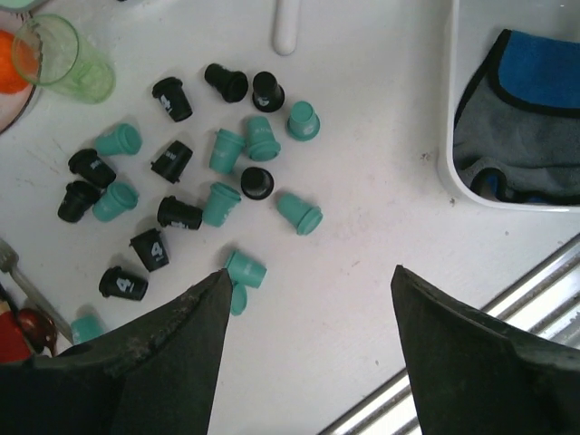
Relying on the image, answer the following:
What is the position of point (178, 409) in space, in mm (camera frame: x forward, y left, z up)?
(90, 28, -49)

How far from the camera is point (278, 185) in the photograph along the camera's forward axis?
40.0 centimetres

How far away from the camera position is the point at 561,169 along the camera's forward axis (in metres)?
0.339

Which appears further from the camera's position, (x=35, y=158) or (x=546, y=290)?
(x=35, y=158)

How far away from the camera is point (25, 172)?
0.432 meters

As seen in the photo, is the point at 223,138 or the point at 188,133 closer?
the point at 223,138

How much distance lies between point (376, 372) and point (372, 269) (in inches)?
4.33

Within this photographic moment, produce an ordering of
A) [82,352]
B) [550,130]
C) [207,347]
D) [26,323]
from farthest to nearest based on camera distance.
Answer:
[26,323] > [550,130] > [207,347] > [82,352]

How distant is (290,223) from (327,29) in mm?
225

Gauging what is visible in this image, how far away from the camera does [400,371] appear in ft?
1.238

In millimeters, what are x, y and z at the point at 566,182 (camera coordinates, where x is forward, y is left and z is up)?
(330, -260, 34)

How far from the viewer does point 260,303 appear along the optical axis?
1.300ft

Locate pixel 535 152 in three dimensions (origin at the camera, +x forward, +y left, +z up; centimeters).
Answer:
(35.8, -24.9, 6.8)

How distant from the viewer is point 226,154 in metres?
0.379

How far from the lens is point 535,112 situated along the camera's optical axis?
1.182 feet

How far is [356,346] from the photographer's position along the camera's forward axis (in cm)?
38.3

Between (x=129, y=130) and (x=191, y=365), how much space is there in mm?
365

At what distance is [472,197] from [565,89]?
153 millimetres

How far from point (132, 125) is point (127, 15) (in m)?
0.136

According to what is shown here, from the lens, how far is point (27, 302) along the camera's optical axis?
1.382 feet

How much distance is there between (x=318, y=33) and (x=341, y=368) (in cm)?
37.5

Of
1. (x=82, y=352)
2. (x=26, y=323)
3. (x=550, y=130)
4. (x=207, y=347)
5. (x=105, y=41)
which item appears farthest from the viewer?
(x=105, y=41)

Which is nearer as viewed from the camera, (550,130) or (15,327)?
(550,130)
